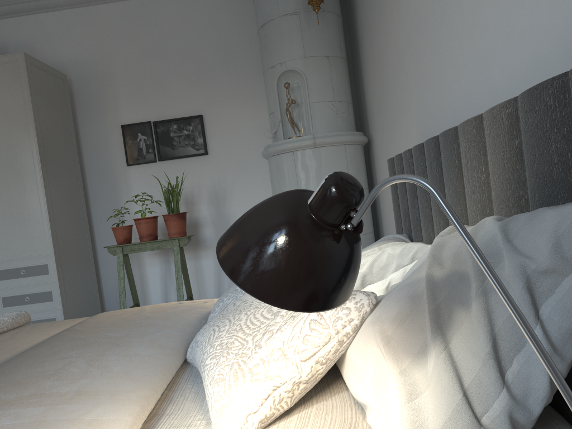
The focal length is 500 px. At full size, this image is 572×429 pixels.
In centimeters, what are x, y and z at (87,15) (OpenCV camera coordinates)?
(-164, -172, 410)

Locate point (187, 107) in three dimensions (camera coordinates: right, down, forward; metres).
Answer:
(-0.81, -0.96, 4.10)

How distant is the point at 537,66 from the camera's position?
111cm

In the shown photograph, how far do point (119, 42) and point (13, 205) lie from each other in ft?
5.30

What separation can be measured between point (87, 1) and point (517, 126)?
4101 millimetres

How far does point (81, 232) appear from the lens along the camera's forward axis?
3914 millimetres

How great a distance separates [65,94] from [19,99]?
57 cm

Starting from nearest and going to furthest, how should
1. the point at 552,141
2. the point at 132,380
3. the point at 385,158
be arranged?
the point at 552,141 → the point at 132,380 → the point at 385,158

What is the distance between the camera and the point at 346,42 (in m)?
4.04

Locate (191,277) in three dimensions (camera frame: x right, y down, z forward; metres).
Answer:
(-0.80, 0.45, 4.17)

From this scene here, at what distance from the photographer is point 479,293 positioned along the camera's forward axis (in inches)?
27.2

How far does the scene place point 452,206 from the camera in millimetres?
1320

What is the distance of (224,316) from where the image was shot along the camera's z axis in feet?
3.75

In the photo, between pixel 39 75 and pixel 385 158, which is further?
pixel 39 75

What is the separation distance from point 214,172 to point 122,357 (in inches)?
120

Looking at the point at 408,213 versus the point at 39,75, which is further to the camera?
the point at 39,75

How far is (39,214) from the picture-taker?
343 cm

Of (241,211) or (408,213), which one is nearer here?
(408,213)

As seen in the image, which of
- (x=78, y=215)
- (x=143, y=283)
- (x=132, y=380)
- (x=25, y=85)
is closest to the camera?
(x=132, y=380)

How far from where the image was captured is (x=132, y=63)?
4.10 m

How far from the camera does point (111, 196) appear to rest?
416 cm

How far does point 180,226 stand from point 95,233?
1.00m

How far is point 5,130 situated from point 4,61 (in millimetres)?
470
